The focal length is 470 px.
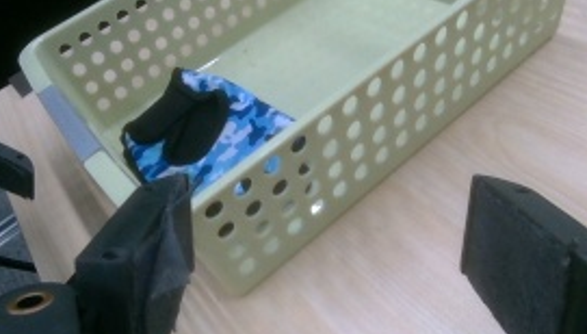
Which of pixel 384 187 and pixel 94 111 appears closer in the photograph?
pixel 384 187

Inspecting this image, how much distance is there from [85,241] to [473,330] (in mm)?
226

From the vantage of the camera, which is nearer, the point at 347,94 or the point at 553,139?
the point at 347,94

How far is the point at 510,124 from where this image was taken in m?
0.271

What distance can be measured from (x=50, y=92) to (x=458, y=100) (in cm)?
22.6

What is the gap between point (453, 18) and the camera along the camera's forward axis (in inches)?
8.72

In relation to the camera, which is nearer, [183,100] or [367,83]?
[367,83]

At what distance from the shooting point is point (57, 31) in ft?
0.990

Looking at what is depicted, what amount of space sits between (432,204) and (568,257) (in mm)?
180

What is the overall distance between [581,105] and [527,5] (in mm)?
64

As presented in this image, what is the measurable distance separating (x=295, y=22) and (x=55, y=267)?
0.255m

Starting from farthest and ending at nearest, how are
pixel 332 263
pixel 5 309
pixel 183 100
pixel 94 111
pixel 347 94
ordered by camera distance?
1. pixel 94 111
2. pixel 183 100
3. pixel 332 263
4. pixel 347 94
5. pixel 5 309

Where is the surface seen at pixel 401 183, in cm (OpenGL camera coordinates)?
(6.0, -0.9, -26.2)

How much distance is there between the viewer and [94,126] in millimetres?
342

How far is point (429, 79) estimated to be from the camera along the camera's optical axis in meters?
0.238

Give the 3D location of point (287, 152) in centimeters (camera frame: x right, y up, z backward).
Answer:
(-0.3, 0.6, -19.7)

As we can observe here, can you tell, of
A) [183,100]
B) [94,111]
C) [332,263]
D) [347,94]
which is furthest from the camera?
[94,111]

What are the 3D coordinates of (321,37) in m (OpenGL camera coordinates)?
(0.022, 0.100, -0.367)

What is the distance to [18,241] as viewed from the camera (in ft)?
3.948

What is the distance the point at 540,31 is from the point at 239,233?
0.224 metres

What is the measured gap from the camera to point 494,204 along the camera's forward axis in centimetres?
9.2

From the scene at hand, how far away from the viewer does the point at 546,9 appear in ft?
0.923

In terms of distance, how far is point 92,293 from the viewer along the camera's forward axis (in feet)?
0.219
